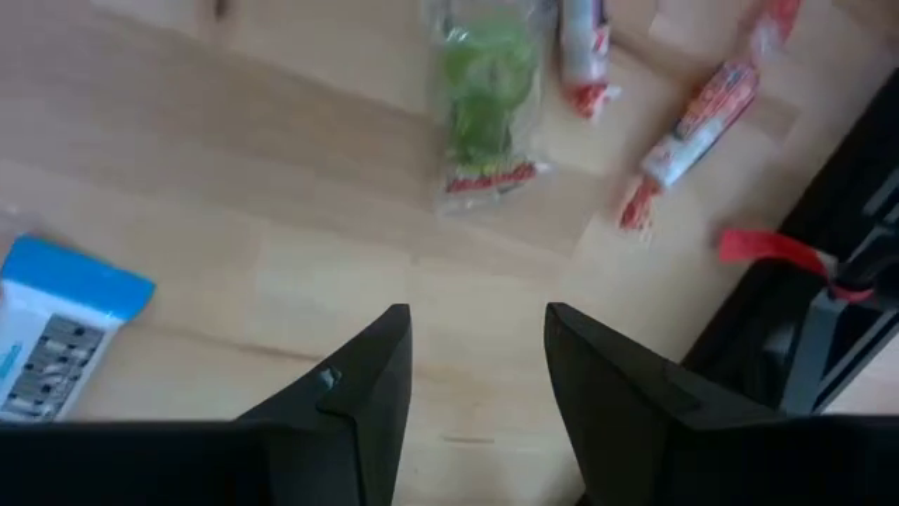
<question>In the camera's picture, would you move the gripper up or down to point at the green wrapped sweet seen at (485, 70)?</question>
<answer>Up</answer>
<question>how far away is the green wrapped sweet seen at (485, 70) from the camera in this shot</question>
<answer>About 128 millimetres</answer>
